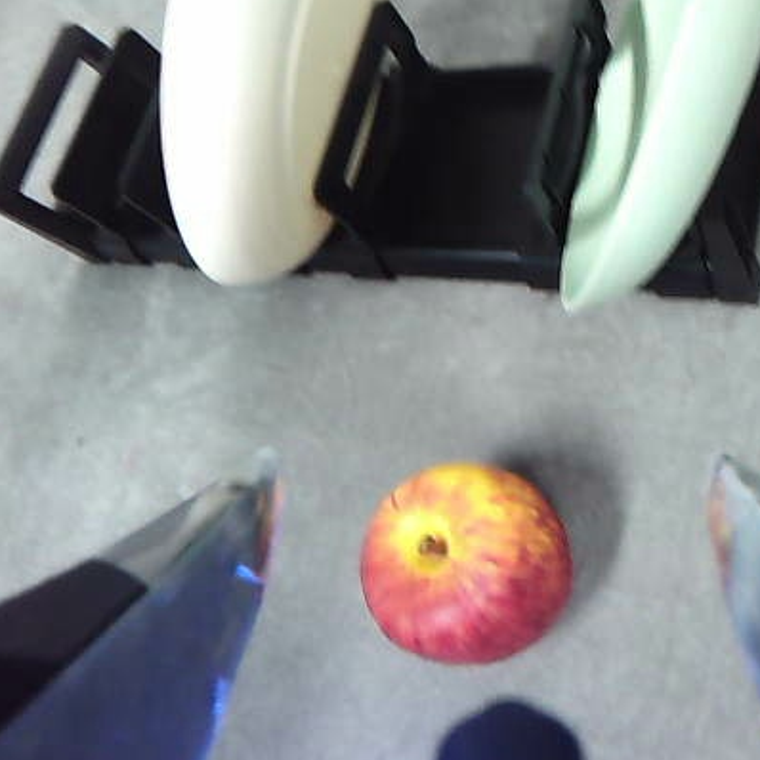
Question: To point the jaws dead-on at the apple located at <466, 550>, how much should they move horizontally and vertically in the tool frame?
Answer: Left by 0.4 in and down by 4.1 in

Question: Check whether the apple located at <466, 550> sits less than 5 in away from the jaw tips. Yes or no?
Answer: No

